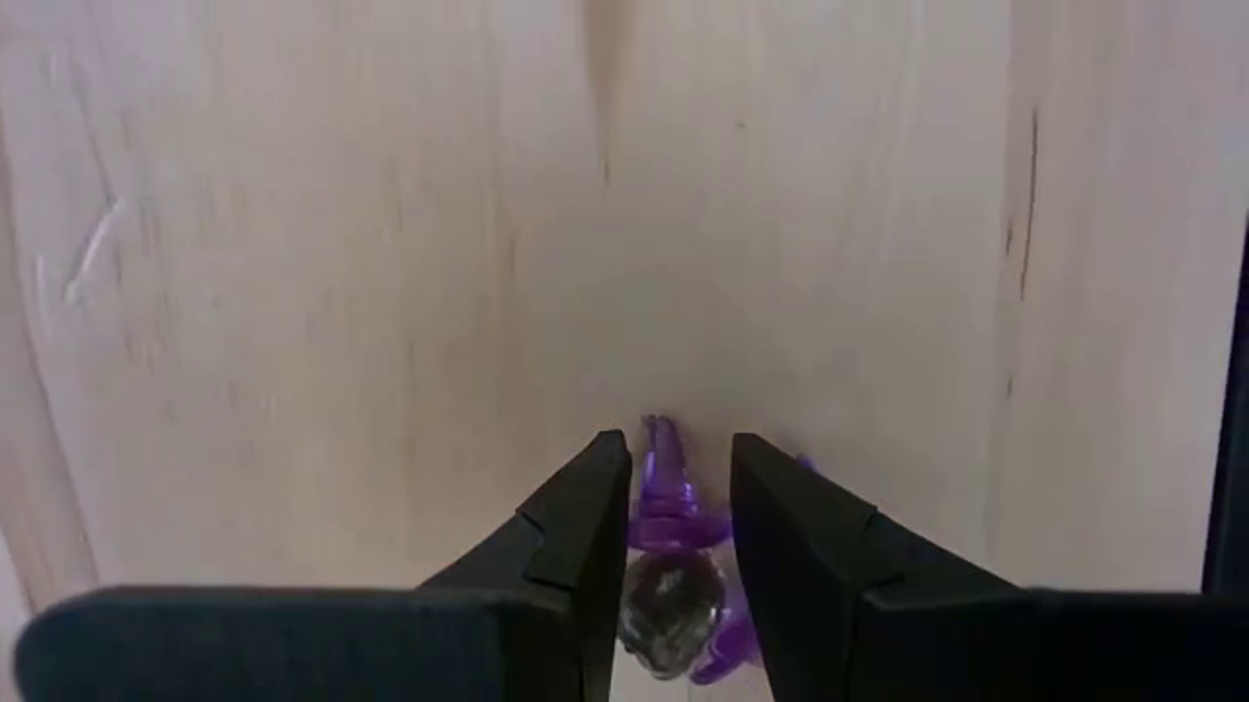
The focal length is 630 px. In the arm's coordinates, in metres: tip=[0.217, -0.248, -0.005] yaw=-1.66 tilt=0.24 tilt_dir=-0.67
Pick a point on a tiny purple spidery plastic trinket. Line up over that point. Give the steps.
Tiny purple spidery plastic trinket: at (687, 630)
Spot straight below the gripper: (686, 465)
Error right in the picture ~ -0.003 m
Error up in the picture ~ -0.021 m
Picture right, in the arm's axes = (cos(yaw), sin(yaw)) = (cos(-1.66), sin(-1.66)) = (-0.089, -0.996)
Picture up, in the arm's axes = (-sin(yaw), cos(yaw)) = (0.996, -0.089)
Move = error right * picture right + error up * picture up = -0.003 * (-0.089, -0.996) + (-0.021) * (0.996, -0.089) = (-0.021, 0.005) m
New position = tip + move = (0.217, -0.248) + (-0.021, 0.005) = (0.196, -0.243) m
Length of the move = sqrt((-0.021)**2 + 0.005**2) = 0.022 m
Lined up to begin with (within 0.02 m)? 0.022 >= 0.02, so no
